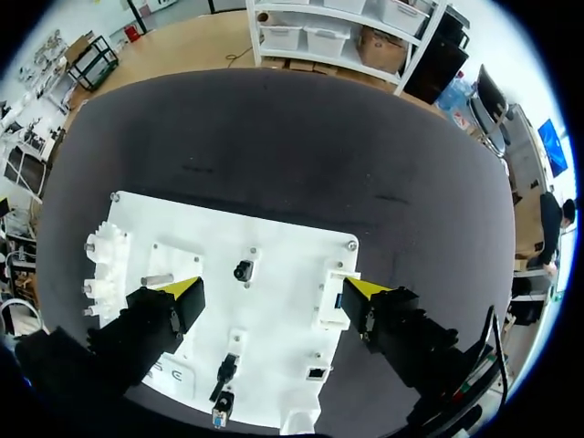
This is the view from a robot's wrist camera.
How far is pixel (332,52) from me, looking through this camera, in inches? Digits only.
34.9
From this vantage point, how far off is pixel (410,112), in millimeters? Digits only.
212
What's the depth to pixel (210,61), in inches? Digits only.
44.7
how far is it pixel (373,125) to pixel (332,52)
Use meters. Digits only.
1.166
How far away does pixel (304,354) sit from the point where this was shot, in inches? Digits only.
5.7
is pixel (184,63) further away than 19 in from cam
Yes.
